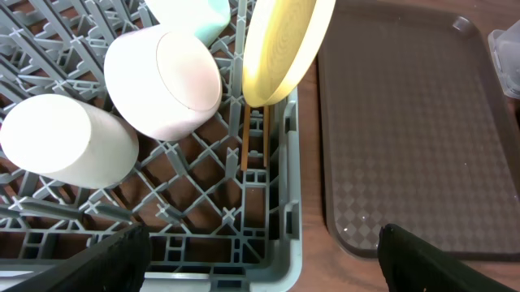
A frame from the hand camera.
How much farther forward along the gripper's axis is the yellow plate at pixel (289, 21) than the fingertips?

Around 25.4 cm forward.

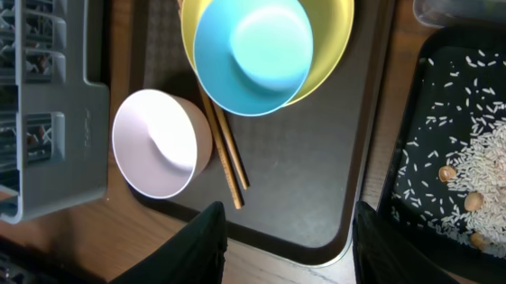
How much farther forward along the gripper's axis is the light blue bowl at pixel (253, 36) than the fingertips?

Around 24.2 cm forward.

